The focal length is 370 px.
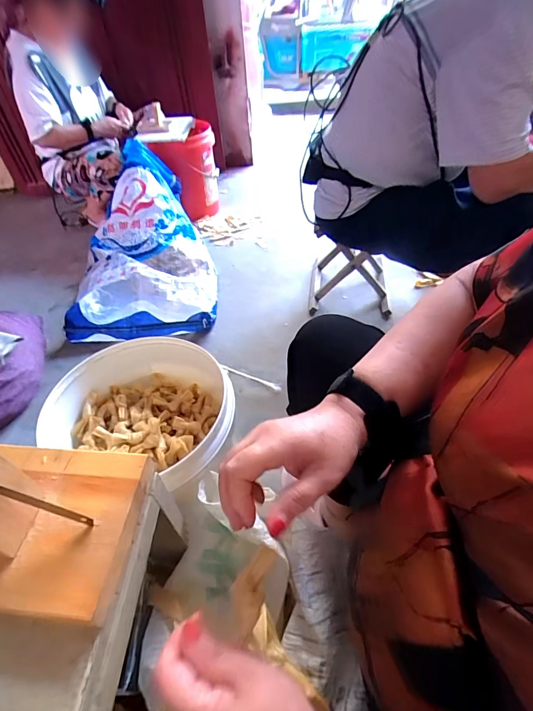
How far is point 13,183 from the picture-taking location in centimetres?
209.2

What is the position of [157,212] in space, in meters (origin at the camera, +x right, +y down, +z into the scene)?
(-0.410, -0.537, 1.376)

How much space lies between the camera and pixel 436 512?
0.254 m

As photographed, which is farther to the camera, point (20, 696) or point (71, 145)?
point (71, 145)

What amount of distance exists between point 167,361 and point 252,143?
203.4cm

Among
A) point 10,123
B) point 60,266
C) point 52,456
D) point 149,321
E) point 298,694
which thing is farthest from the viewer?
point 10,123

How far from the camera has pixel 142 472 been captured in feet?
1.175

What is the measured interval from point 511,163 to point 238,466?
72.6cm

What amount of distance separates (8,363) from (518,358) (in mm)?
1105

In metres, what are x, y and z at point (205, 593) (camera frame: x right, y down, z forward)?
(-0.085, 0.330, 0.508)

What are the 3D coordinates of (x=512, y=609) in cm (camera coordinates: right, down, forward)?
(11.6, 12.0, 17.3)

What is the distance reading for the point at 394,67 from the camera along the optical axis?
0.736m

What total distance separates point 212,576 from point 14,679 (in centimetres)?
26.7

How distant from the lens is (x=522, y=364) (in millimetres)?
210

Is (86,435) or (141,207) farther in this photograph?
(141,207)

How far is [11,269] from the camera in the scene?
1580mm

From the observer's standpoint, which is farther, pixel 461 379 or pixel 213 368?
pixel 213 368

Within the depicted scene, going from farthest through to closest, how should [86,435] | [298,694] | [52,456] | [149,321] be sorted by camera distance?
1. [149,321]
2. [86,435]
3. [52,456]
4. [298,694]

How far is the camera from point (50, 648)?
0.289m

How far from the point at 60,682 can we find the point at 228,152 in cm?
231.3

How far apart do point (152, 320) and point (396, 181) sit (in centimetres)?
79.0

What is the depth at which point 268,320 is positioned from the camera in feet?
4.006

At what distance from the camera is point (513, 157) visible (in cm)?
64.9
